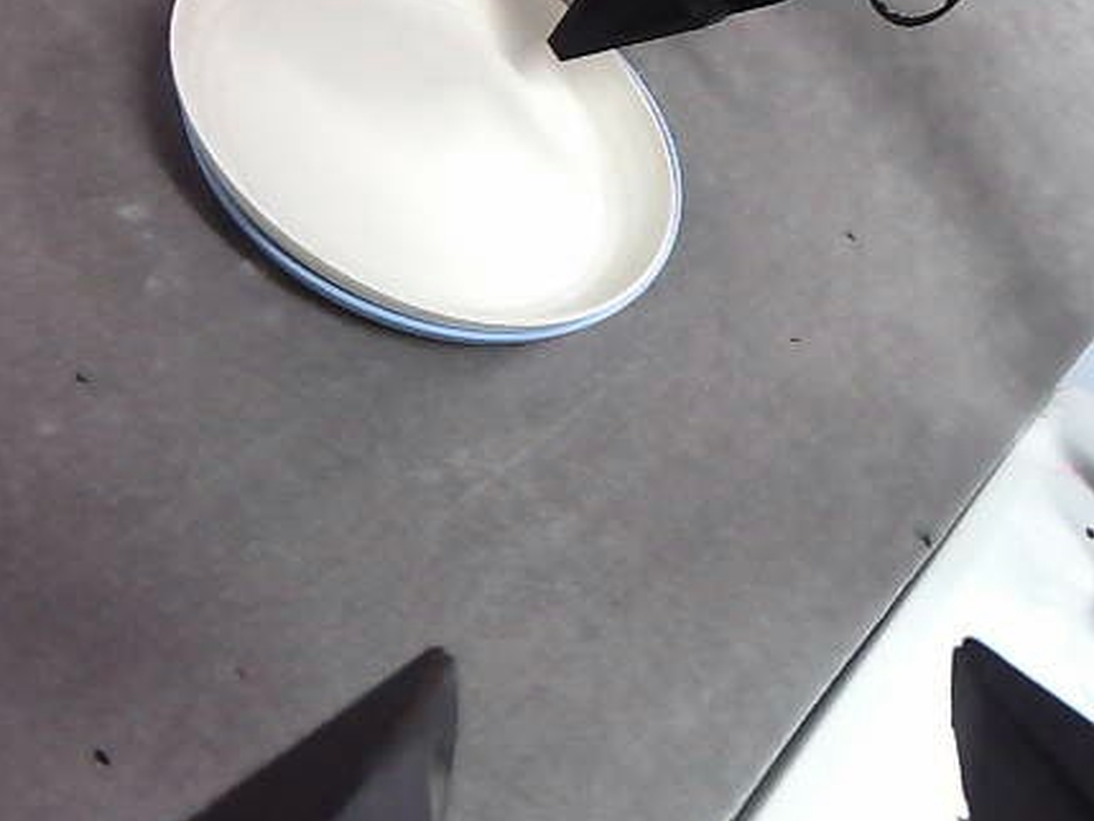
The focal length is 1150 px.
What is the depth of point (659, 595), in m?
0.435
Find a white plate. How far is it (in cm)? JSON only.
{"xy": [475, 187], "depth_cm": 48.5}
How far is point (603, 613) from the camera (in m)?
0.421
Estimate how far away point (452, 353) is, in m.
0.447
